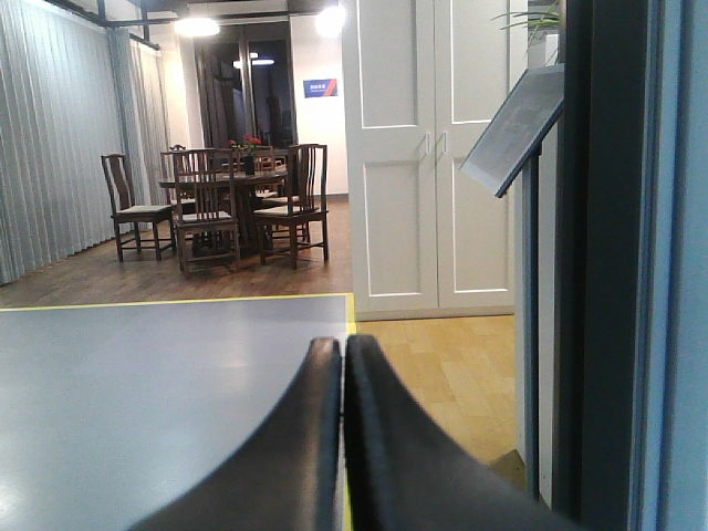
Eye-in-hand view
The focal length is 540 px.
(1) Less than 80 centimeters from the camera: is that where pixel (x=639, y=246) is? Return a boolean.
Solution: true
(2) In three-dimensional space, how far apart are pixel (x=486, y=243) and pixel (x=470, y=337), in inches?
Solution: 22.1 inches
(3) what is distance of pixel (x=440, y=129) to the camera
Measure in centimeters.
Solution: 297.0 centimeters
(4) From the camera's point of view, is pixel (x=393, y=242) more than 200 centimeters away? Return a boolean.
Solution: true
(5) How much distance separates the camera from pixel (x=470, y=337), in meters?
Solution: 2.834 meters
